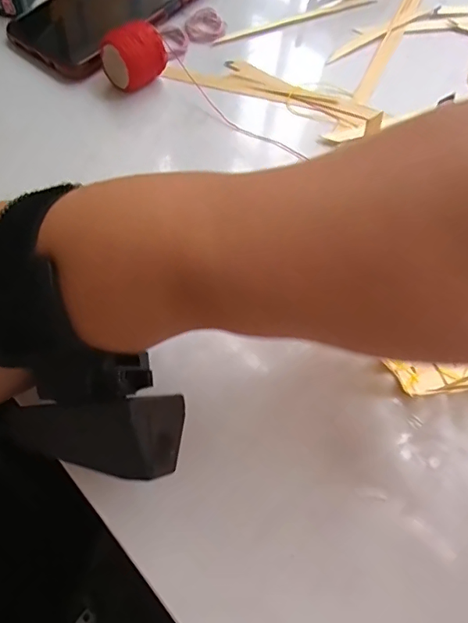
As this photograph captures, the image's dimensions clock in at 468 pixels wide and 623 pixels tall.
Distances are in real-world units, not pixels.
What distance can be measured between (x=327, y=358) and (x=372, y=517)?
0.237ft

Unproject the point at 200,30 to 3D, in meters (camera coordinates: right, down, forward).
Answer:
(-0.029, -0.203, 0.355)

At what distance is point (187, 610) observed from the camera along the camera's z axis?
18.0 cm

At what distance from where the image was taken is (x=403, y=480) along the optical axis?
0.216 m

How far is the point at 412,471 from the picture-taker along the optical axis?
218 mm

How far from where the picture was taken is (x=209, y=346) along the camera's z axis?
23.3 centimetres

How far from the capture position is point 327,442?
22.1 cm

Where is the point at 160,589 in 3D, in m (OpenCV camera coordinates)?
(-0.031, 0.112, 0.181)

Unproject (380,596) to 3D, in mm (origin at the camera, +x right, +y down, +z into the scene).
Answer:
(56, 114, 193)

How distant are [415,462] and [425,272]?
0.447 feet

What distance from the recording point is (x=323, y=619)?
0.611 feet

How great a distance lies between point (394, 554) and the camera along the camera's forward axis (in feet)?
0.658

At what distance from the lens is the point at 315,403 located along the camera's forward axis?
22.7cm

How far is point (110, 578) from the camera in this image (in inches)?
17.07
